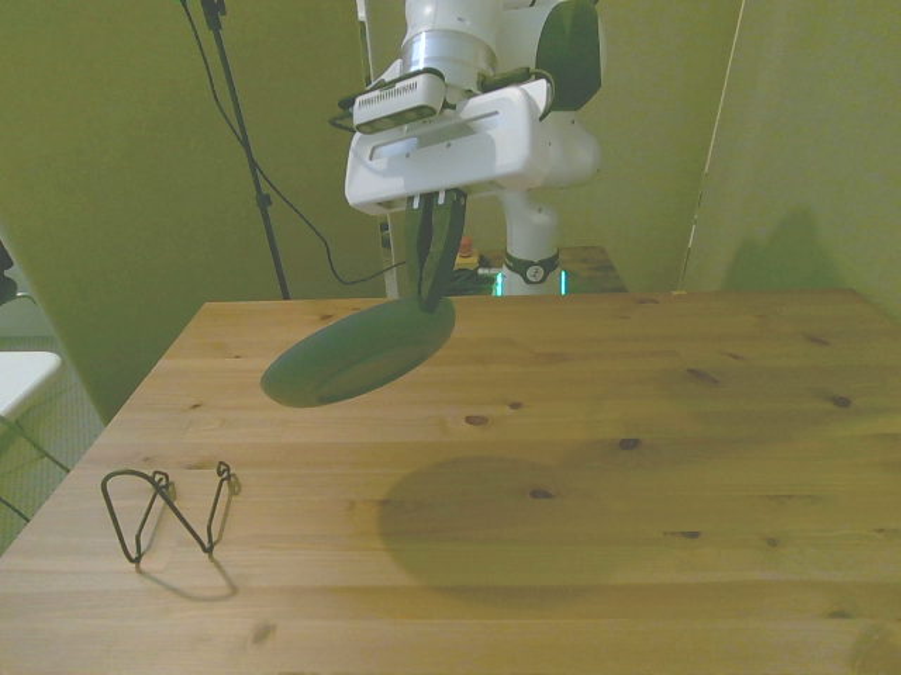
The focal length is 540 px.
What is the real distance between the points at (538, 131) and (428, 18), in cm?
14.0
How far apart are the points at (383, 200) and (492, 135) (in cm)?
13.6
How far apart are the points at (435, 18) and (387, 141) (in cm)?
10.5
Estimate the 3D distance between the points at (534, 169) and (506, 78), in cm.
8.8
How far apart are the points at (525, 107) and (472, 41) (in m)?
0.088
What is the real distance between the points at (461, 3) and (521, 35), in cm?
8.5
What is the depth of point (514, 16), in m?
0.515
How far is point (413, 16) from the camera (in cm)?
45.9
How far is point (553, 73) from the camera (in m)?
0.506
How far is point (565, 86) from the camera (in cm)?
51.1
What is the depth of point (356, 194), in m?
0.501
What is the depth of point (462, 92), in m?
0.444
